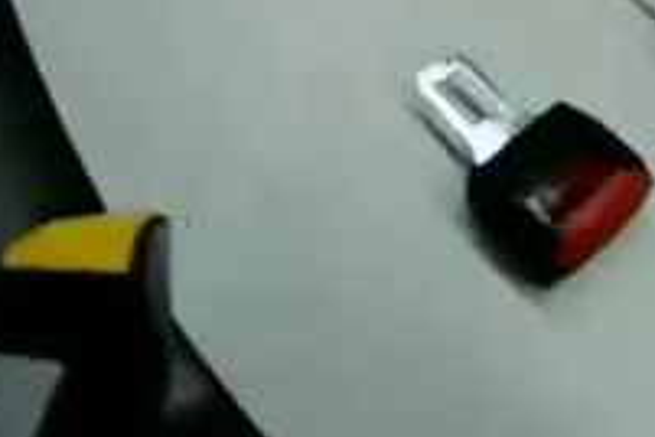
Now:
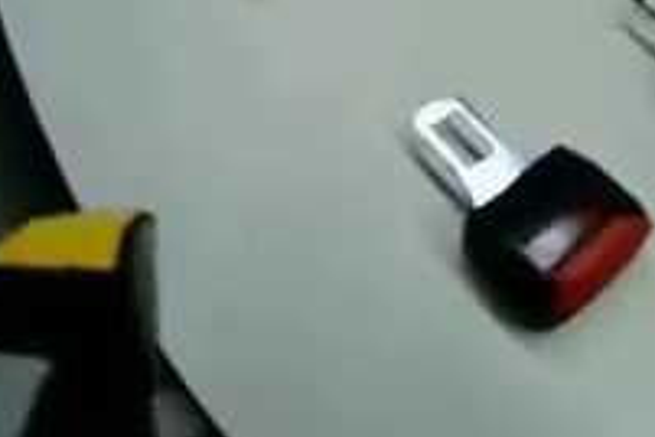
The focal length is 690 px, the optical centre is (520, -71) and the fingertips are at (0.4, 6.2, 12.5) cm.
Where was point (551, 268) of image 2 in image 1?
[555, 222]
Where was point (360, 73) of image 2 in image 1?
[364, 36]
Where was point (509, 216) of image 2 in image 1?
[513, 173]
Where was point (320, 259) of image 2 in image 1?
[327, 218]
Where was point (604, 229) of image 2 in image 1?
[606, 185]
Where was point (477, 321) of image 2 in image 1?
[481, 276]
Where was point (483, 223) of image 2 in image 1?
[487, 180]
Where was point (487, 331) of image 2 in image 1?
[491, 286]
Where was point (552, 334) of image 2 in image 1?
[556, 289]
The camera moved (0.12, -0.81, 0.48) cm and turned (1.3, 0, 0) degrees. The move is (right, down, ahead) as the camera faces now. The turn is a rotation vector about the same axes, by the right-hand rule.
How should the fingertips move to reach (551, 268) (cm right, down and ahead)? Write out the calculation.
Same point in image 1: (555, 222)
Lens distortion: too large to triangulate
Depth by eye ≈ 18.9 cm
Right of the camera ≈ 0.9 cm
Down from the camera ≈ 10.1 cm
From the fingertips = (right, down, depth) - fingertips = (0.9, 10.1, 18.9) - (0.4, 6.2, 12.5) = (0.5, 3.9, 6.4) cm
Between the fingers? no
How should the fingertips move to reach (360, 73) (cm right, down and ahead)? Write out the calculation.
Same point in image 1: (364, 36)
Lens distortion: too large to triangulate
Depth by eye ≈ 25.7 cm
Right of the camera ≈ -6.2 cm
Down from the camera ≈ 5.5 cm
From the fingertips = (right, down, depth) - fingertips = (-6.2, 5.5, 25.7) - (0.4, 6.2, 12.5) = (-6.6, -0.7, 13.2) cm
Between the fingers? no
